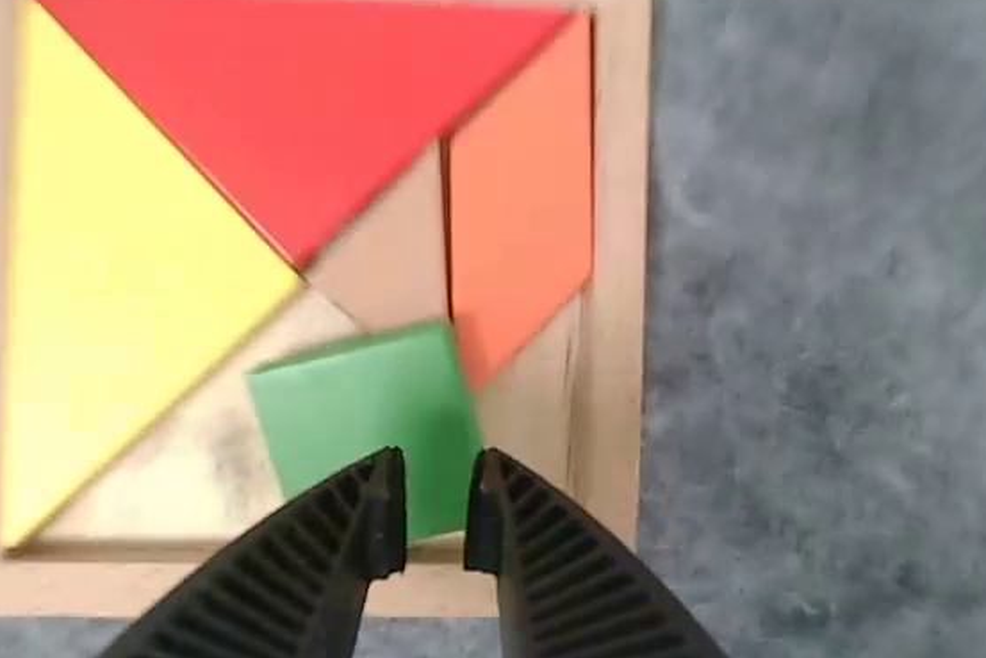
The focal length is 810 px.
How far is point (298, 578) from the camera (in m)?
0.10
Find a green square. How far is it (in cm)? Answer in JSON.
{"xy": [362, 419], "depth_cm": 14.5}
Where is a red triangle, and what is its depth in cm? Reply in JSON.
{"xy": [307, 88], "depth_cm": 15.2}
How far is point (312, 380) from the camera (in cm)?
14.5
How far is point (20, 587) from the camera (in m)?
0.15
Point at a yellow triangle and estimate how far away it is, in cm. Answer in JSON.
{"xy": [109, 268], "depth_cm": 15.1}
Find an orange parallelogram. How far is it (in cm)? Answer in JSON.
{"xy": [521, 213], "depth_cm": 15.3}
